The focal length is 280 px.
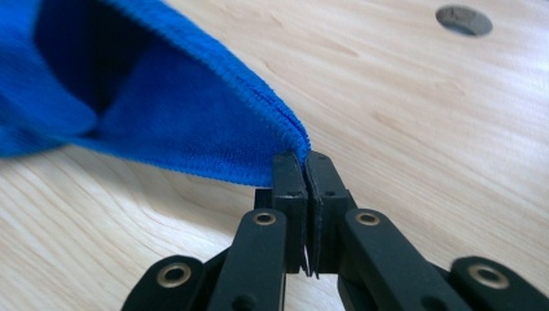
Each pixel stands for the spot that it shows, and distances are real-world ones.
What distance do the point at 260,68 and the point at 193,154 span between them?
0.311 ft

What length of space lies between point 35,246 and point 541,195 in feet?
0.915

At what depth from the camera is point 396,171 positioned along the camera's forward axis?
0.169 m

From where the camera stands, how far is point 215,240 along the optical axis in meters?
0.145

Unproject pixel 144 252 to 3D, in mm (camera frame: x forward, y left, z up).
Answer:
(141, 65, -48)

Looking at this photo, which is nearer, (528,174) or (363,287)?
(363,287)

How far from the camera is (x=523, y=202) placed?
6.29 inches

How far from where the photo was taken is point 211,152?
0.518 ft

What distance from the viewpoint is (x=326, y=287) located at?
5.30 inches

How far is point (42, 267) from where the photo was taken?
0.447 ft

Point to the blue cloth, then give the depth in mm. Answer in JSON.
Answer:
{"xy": [148, 110], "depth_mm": 176}

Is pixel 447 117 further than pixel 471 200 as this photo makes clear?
Yes

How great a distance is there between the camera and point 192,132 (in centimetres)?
16.6

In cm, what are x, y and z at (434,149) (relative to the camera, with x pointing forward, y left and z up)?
(17.9, -10.3, 0.4)

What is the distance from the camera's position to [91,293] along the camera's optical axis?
130 millimetres

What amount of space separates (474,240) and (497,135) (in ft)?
0.269

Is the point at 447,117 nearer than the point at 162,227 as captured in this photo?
No

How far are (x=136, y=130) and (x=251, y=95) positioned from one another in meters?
0.107
